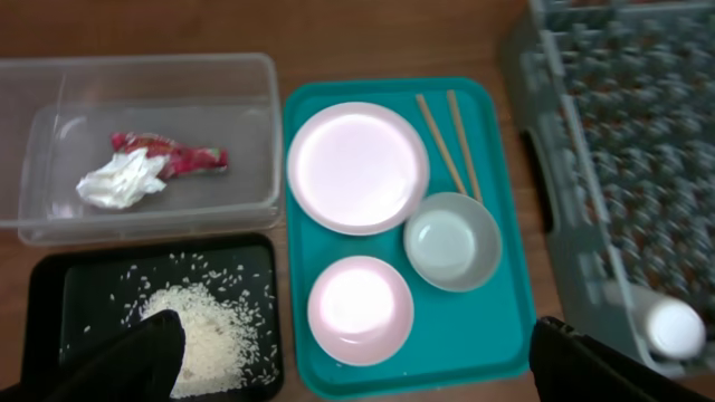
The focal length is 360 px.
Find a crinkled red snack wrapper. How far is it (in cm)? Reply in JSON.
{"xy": [190, 160], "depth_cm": 45.3}
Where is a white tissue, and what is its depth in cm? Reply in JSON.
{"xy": [115, 185], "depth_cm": 41.7}
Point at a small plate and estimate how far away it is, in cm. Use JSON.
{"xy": [359, 163], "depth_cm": 49.8}
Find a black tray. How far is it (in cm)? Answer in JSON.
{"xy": [75, 280], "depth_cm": 43.0}
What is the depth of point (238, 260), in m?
0.456
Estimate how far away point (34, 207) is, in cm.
43.9
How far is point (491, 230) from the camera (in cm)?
45.7
